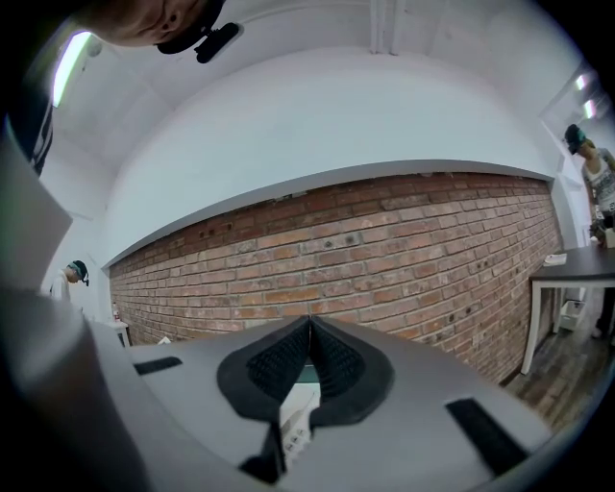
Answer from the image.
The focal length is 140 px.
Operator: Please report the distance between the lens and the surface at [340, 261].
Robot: ~55.1 cm
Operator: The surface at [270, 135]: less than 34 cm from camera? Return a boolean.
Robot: false
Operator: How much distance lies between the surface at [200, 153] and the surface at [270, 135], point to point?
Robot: ~44.0 cm
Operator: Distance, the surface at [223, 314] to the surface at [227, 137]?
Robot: ~88.8 cm
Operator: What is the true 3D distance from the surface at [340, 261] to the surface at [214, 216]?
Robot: ~67.3 cm
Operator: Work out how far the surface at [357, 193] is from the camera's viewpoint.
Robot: ~58.3 cm
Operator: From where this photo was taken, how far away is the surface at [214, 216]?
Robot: ~68.7 cm
